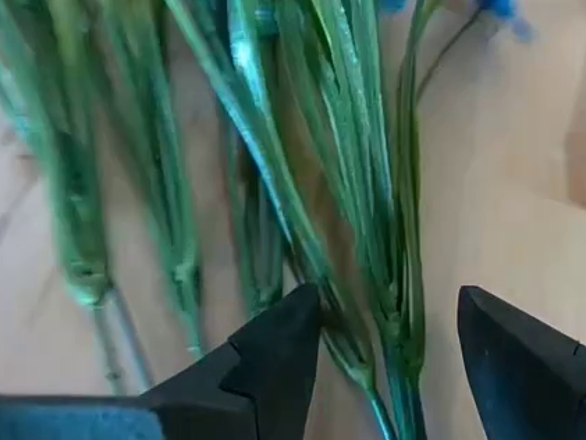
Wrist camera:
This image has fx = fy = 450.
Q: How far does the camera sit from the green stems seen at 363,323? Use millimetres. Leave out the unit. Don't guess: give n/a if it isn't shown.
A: 108
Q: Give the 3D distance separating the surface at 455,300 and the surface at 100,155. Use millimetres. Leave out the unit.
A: 96
